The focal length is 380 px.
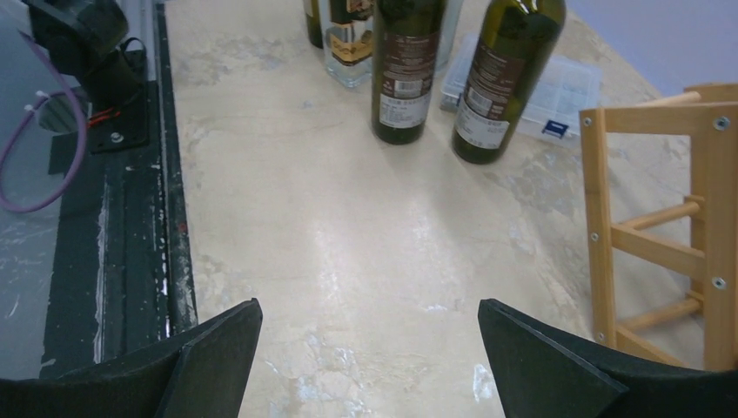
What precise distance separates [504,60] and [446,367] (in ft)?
0.984

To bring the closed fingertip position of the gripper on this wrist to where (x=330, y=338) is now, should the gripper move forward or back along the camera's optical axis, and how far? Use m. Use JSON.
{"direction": "forward", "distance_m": 0.226}

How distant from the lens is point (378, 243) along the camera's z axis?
429mm

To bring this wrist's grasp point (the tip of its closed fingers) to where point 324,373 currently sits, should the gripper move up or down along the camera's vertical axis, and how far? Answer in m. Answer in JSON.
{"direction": "down", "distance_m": 0.114}

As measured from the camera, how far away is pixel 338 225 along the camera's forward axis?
43.9 centimetres

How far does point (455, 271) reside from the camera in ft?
1.356

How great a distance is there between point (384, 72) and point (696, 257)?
32.2cm

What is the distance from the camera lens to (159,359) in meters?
0.080

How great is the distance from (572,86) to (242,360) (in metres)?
0.551

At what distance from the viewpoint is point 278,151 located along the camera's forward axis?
0.496 m

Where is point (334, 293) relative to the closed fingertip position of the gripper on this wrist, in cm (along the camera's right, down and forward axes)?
(-4.1, 4.8, 25.0)

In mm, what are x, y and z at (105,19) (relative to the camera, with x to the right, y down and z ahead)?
(-312, -224, 431)

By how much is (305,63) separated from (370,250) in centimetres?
34.1

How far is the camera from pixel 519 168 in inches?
19.35

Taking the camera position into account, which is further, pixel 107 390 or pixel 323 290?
pixel 323 290

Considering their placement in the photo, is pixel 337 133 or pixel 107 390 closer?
pixel 107 390

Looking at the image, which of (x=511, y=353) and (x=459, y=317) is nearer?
(x=511, y=353)

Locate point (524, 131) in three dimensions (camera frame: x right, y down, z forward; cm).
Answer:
(20.2, -11.2, 51.2)

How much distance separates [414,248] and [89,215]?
1.230 ft

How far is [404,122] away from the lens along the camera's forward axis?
465mm

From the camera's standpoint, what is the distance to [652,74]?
1.936ft

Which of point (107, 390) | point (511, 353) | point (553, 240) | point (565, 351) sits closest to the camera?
point (107, 390)

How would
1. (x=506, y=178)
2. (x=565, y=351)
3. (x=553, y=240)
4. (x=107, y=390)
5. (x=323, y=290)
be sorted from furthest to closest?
(x=506, y=178), (x=553, y=240), (x=323, y=290), (x=565, y=351), (x=107, y=390)

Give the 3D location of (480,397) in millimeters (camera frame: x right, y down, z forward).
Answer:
(97, 170, 348)

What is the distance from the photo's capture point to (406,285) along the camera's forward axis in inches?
15.89

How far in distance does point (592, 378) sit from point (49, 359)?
454 mm

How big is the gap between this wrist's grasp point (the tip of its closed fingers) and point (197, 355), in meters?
0.069
